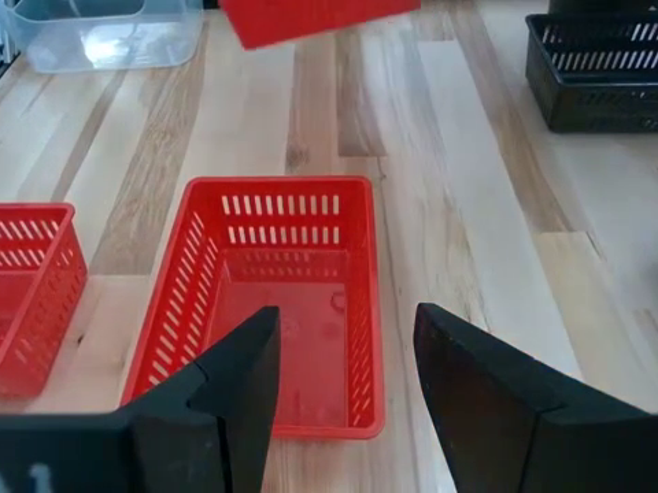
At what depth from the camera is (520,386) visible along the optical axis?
0.225 feet

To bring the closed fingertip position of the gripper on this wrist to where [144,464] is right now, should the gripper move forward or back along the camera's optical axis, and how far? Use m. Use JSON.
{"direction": "back", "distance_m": 0.074}

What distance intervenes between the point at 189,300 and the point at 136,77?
1.039 ft

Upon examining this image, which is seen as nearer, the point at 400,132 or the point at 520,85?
the point at 400,132

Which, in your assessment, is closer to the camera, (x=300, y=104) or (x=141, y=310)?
(x=141, y=310)

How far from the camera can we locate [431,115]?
40.4 cm

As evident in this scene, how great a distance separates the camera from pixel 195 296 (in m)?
0.261

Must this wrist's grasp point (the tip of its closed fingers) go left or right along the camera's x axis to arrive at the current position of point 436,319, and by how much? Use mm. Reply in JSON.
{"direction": "right", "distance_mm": 19}

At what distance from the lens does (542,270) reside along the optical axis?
29.7 cm

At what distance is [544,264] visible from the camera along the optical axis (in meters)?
0.301

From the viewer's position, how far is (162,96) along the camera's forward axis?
43.5 cm

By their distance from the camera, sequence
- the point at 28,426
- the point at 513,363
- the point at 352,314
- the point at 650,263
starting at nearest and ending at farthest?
the point at 28,426, the point at 513,363, the point at 352,314, the point at 650,263

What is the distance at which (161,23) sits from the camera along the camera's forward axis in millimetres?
459

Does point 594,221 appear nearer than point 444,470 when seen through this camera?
No

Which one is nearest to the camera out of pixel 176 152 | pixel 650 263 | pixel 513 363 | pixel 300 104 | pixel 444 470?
pixel 513 363

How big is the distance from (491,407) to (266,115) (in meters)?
0.377

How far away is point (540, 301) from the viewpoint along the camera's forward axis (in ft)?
0.928

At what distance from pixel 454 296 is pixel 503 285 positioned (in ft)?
0.109

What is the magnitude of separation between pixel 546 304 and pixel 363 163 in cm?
16.9

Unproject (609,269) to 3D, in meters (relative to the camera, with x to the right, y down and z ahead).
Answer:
(0.180, 0.015, 0.297)

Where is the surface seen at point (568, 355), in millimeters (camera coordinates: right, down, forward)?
(136, 62, 261)

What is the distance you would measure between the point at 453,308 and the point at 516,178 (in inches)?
5.23

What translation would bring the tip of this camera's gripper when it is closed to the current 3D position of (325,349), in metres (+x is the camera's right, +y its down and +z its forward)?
(-0.006, 0.040, 0.150)

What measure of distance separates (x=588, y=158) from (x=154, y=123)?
37.1cm

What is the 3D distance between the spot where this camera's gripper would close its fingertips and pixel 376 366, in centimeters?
8.7

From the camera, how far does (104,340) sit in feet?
0.882

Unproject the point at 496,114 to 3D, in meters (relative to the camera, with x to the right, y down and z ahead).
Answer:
(0.147, -0.117, 0.404)
